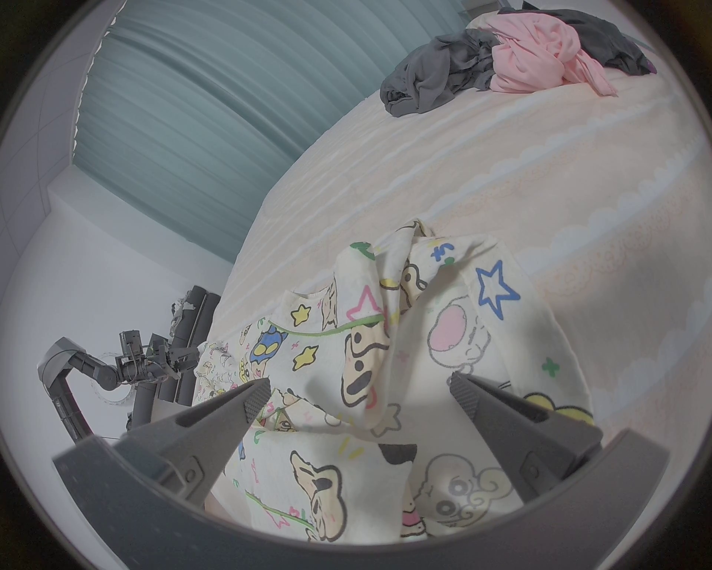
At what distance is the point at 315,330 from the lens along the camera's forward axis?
146 mm

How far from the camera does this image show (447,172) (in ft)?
0.500

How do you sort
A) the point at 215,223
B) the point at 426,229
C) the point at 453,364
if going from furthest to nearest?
1. the point at 215,223
2. the point at 426,229
3. the point at 453,364

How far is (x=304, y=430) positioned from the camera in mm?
131

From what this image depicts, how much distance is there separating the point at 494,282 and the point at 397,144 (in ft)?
0.853

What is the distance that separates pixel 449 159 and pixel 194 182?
2.093 meters

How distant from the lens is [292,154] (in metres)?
1.267

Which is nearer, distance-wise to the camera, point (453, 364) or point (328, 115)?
point (453, 364)

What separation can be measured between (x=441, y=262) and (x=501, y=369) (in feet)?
0.198

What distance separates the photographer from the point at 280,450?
0.284ft

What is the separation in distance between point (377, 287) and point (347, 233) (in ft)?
0.477

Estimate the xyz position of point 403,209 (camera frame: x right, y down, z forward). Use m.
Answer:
(0.045, -0.072, 0.171)

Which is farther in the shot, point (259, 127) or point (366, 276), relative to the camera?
point (259, 127)

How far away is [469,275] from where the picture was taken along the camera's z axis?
3.95 inches

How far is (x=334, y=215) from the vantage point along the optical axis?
26.4 centimetres

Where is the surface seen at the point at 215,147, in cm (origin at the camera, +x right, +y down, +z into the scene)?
(-111.4, -110.0, 110.7)

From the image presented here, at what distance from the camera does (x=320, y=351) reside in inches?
4.91

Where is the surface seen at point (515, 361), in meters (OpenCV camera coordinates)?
(0.074, 0.035, 0.070)

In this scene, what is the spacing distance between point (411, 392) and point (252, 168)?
182.5 centimetres

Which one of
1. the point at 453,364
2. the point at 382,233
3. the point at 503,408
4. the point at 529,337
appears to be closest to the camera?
the point at 503,408

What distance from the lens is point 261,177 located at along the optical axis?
140.3 cm

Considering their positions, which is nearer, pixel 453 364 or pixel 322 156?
pixel 453 364

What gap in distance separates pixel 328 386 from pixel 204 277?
2.375 m
